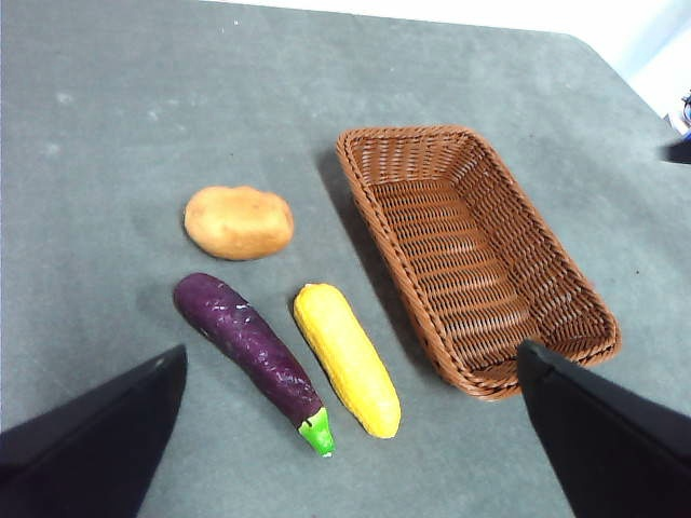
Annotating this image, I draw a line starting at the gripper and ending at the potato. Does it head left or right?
left
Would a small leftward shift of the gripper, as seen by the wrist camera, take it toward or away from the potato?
toward
